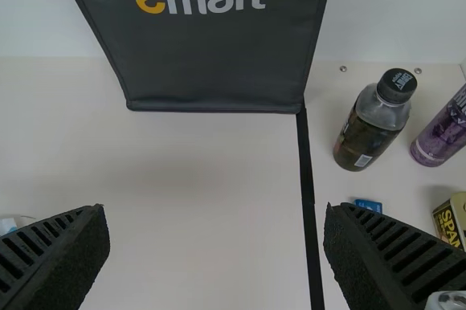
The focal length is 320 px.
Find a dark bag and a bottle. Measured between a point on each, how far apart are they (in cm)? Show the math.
Dark bag: pixel (182, 55), depth ~ 44.0 cm
Bottle: pixel (380, 112), depth ~ 38.2 cm
Offset across the image ~ 26.8 cm
Depth offset = 44.0 - 38.2 = 5.8 cm
Distance = sqrt(offset across the image**2 + depth offset**2) = sqrt(26.8**2 + 5.8**2) = 27.4 cm
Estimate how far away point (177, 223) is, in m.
0.457
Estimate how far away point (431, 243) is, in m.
0.083
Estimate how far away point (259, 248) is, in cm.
44.3
